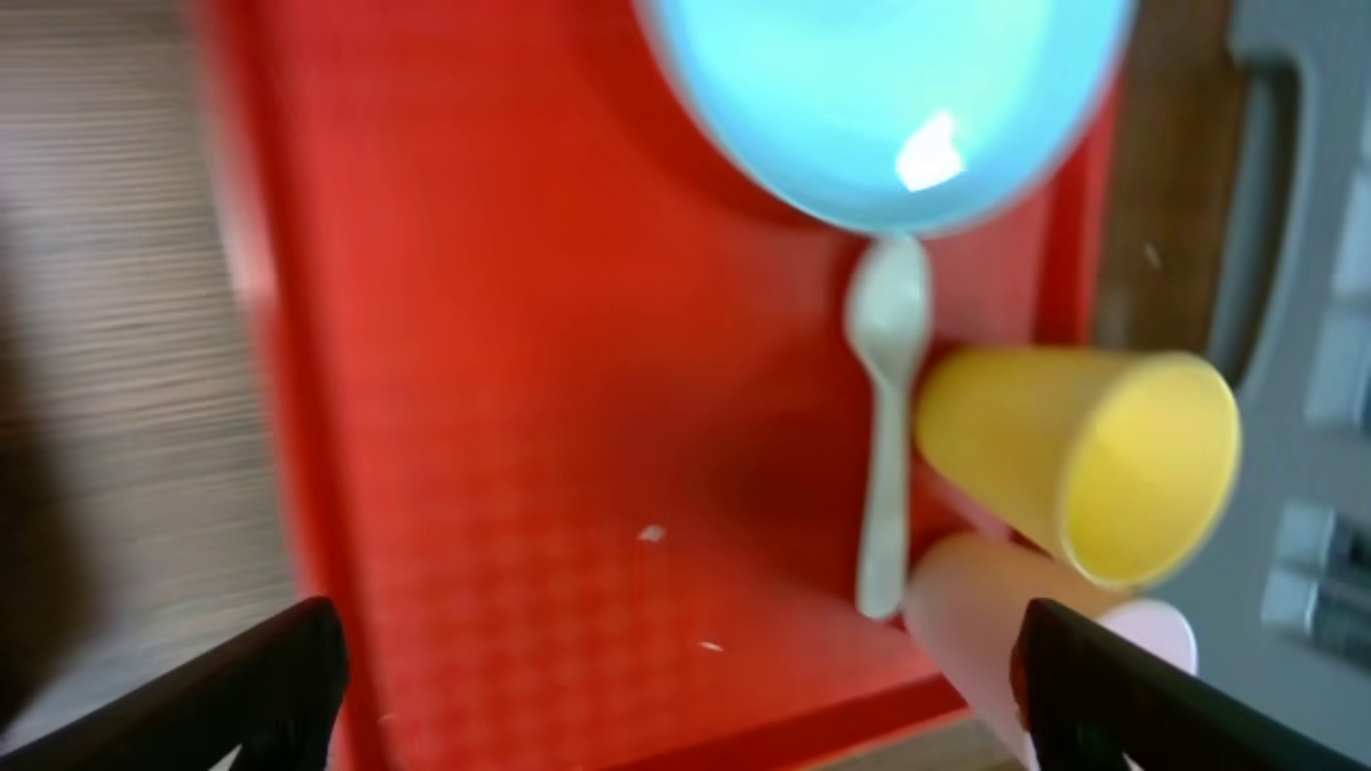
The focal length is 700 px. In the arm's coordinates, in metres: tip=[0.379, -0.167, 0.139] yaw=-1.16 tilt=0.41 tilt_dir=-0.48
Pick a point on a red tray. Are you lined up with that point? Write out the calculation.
Red tray: pixel (568, 384)
Spot straight below the gripper: (541, 403)
Gap right in the picture ≈ 0.009 m
Gap up in the picture ≈ 0.006 m
Picture right, in the arm's axes = (cos(yaw), sin(yaw)) = (cos(-1.16), sin(-1.16)) = (0.399, -0.917)
Picture up, in the arm's axes = (-sin(yaw), cos(yaw)) = (0.917, 0.399)
Move = gap right × picture right + gap up × picture up = 0.009 × (0.399, -0.917) + 0.006 × (0.917, 0.399) = (0.009, -0.006) m
Target = tip + move = (0.379, -0.167) + (0.009, -0.006) = (0.388, -0.173) m
Distance to move = √(0.009² + (-0.006)²) = 0.011 m
Lined up (within 0.02 m)? 0.011 < 0.02, so yes
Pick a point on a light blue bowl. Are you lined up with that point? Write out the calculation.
Light blue bowl: pixel (896, 108)
Spot straight below the gripper: (541, 403)
Gap right in the picture ≈ 0.128 m
Gap up in the picture ≈ 0.101 m
Picture right, in the arm's axes = (cos(yaw), sin(yaw)) = (cos(-1.16), sin(-1.16)) = (0.399, -0.917)
Picture up, in the arm's axes = (-sin(yaw), cos(yaw)) = (0.917, 0.399)
Move = gap right × picture right + gap up × picture up = 0.128 × (0.399, -0.917) + 0.101 × (0.917, 0.399) = (0.144, -0.077) m
Target = tip + move = (0.379, -0.167) + (0.144, -0.077) = (0.523, -0.244) m
Distance to move = √(0.144² + (-0.077)²) = 0.163 m
Lined up (within 0.02 m)? 0.163 ≥ 0.02, so no
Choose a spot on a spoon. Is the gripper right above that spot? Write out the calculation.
Spoon: pixel (887, 324)
Spot straight below the gripper: (541, 403)
Gap right in the picture ≈ 0.127 m
Gap up in the picture ≈ 0.023 m
Picture right, in the arm's axes = (cos(yaw), sin(yaw)) = (cos(-1.16), sin(-1.16)) = (0.399, -0.917)
Picture up, in the arm's axes = (-sin(yaw), cos(yaw)) = (0.917, 0.399)
Move = gap right × picture right + gap up × picture up = 0.127 × (0.399, -0.917) + 0.023 × (0.917, 0.399) = (0.072, -0.107) m
Target = tip + move = (0.379, -0.167) + (0.072, -0.107) = (0.451, -0.274) m
Distance to move = √(0.072² + (-0.107)²) = 0.129 m
Lined up (within 0.02 m)? 0.129 ≥ 0.02, so no
